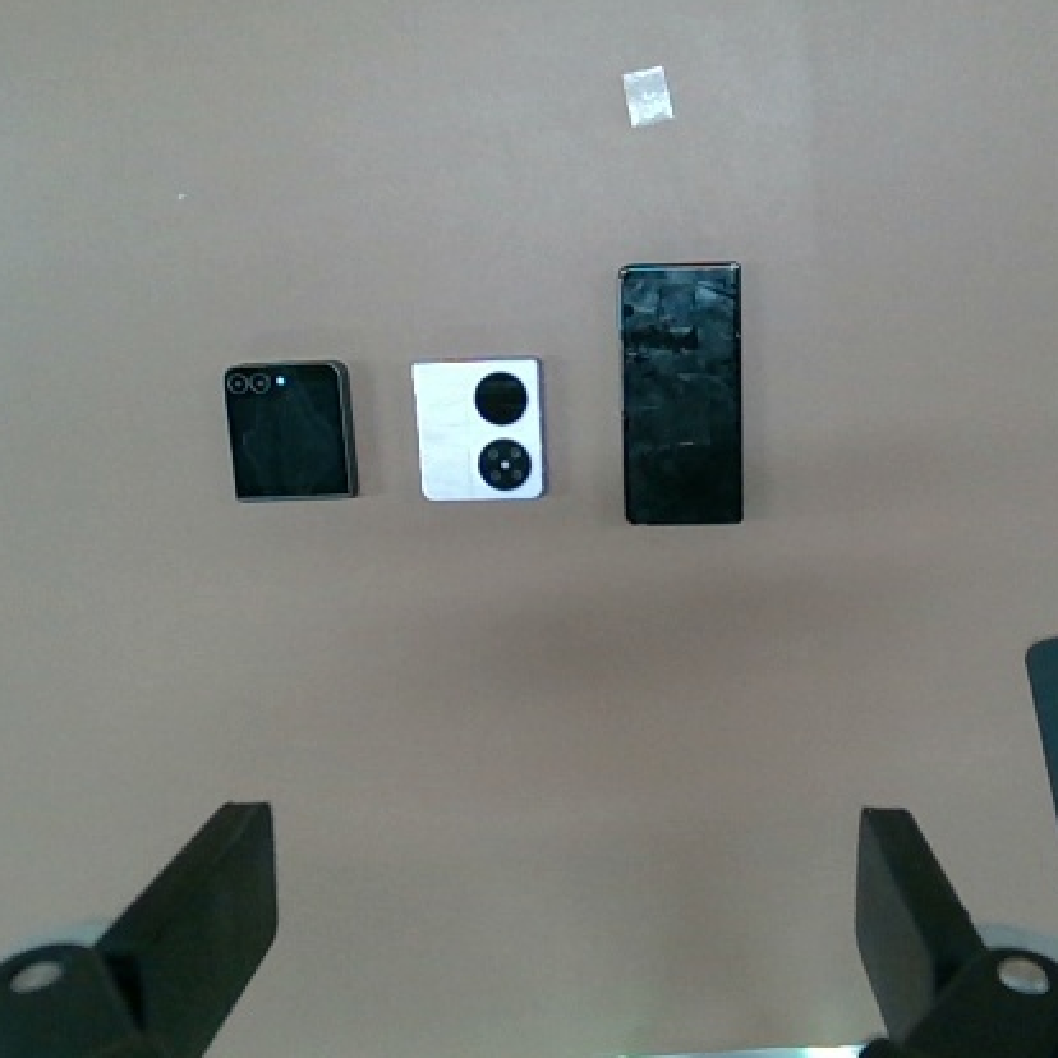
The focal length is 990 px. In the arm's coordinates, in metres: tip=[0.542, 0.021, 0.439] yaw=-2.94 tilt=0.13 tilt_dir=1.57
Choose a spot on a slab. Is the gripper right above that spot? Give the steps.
Slab: pixel (683, 392)
Going straight down, the gripper lands at: (633, 401)
Gap right in the image ≈ 0.030 m
Gap up in the image ≈ 0.005 m
Image right, in the arm's axes = (cos(yaw), sin(yaw)) = (cos(-2.94), sin(-2.94)) = (-0.980, -0.200)
Image up, in the arm's axes = (-sin(yaw), cos(yaw)) = (0.200, -0.980)
Move = gap right · image right + gap up · image up = 0.030 · (-0.980, -0.200) + 0.005 · (0.200, -0.980) = (-0.028, -0.011) m
Target = tip + move = (0.542, 0.021) + (-0.028, -0.011) = (0.514, 0.010) m
Distance to move = √((-0.028)² + (-0.011)²) = 0.030 m
Lined up (within 0.02 m)? 0.030 ≥ 0.02, so no
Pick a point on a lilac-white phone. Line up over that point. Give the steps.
Lilac-white phone: pixel (481, 430)
Going straight down, the gripper lands at: (633, 401)
Gap right in the image ≈ -0.091 m
Gap up in the image ≈ -0.016 m
Image right, in the arm's axes = (cos(yaw), sin(yaw)) = (cos(-2.94), sin(-2.94)) = (-0.980, -0.200)
Image up, in the arm's axes = (-sin(yaw), cos(yaw)) = (0.200, -0.980)
Move = gap right · image right + gap up · image up = -0.091 · (-0.980, -0.200) + (-0.016) · (0.200, -0.980) = (0.086, 0.034) m
Target = tip + move = (0.542, 0.021) + (0.086, 0.034) = (0.628, 0.055) m
Distance to move = √(0.086² + 0.034²) = 0.092 m
Lined up before the move (within 0.02 m)? 0.092 ≥ 0.02, so no
